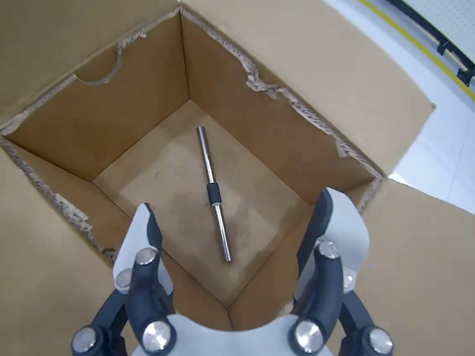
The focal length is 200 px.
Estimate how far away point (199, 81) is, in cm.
30.2
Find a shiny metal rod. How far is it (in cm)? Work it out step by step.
Position in the image: (215, 202)
Opposite edges: (202, 126), (226, 261)
Size in pixels = √((226 - 202)² + (261 - 126)²) = 137 px
Real size ≈ 21.9 cm
Depth = focal length × real size / size in pixels = 200 × 21.9 / 137 = 32.0 cm
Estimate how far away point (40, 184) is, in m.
0.16
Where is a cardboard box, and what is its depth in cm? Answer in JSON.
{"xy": [101, 77], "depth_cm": 20.7}
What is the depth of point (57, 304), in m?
0.13
